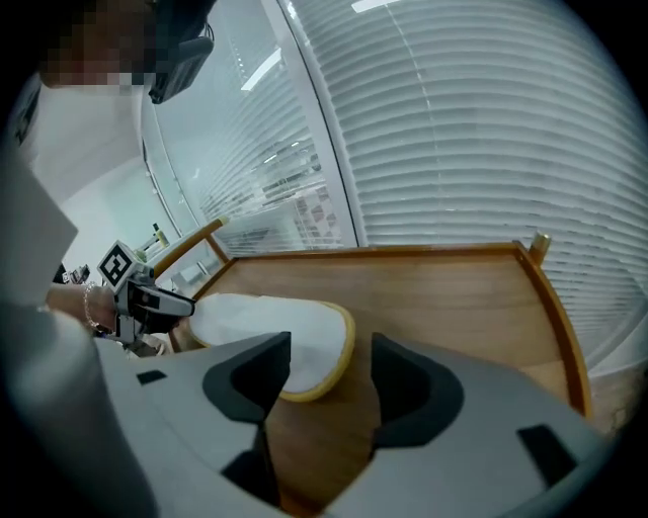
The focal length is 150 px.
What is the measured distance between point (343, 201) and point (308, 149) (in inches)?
5.24

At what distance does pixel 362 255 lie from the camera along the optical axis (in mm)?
229

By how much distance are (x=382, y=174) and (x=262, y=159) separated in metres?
0.302

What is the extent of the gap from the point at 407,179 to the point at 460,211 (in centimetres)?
10.4

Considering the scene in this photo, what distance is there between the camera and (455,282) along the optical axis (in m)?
0.139

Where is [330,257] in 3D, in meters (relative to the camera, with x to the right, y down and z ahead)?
(0.006, -0.003, 0.258)

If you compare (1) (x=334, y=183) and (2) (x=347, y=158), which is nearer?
(2) (x=347, y=158)

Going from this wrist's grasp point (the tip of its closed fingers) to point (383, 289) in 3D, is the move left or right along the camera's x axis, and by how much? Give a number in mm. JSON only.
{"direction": "right", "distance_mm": 73}

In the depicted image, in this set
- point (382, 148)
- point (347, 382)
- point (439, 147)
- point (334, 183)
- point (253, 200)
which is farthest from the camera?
point (253, 200)

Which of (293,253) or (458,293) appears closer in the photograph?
(458,293)

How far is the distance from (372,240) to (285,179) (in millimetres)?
254

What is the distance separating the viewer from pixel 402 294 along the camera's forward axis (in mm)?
158

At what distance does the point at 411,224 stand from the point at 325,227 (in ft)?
0.646

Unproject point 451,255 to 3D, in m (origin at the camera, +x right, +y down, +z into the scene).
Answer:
(0.160, -0.005, 0.166)

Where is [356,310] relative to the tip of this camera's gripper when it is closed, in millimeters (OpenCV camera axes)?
(41, 5, 59)

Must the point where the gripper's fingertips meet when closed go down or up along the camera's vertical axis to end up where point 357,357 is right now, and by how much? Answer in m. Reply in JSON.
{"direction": "down", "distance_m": 0.038}

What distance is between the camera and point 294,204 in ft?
1.240

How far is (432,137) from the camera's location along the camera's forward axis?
0.528 feet

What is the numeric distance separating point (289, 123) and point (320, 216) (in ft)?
0.713

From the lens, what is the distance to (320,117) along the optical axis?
20.8cm

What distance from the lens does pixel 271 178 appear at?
361mm

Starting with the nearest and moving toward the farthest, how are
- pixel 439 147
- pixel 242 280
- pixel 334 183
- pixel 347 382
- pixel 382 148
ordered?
pixel 347 382, pixel 439 147, pixel 382 148, pixel 334 183, pixel 242 280

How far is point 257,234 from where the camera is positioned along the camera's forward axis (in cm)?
54.7

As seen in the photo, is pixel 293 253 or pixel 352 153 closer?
pixel 352 153

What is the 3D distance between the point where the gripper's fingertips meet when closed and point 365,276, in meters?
0.113

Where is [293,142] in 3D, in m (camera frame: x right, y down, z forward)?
(-0.072, -0.249, 0.275)

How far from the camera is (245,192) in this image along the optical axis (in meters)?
0.444
